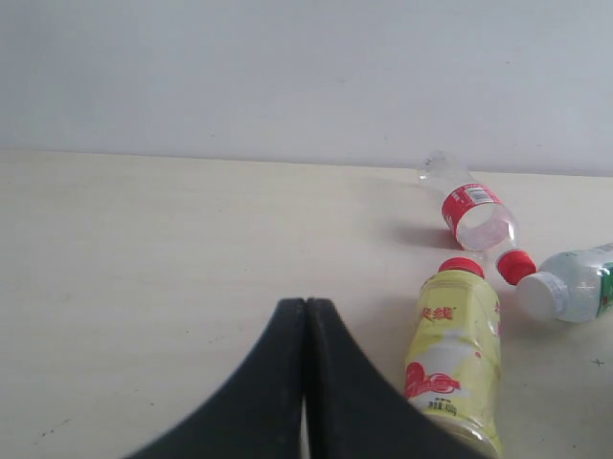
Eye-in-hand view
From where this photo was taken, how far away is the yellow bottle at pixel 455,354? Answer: Its depth is about 30.9 cm.
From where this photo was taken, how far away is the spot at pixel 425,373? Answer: Its depth is about 30.1 cm.
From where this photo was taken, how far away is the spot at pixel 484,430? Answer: Its depth is about 26.7 cm.
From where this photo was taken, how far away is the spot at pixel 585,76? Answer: Its depth is about 69.0 cm.
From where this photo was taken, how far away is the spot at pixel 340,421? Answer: Its depth is about 6.7 cm.
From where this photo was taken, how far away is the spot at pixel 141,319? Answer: Its depth is about 39.0 cm.
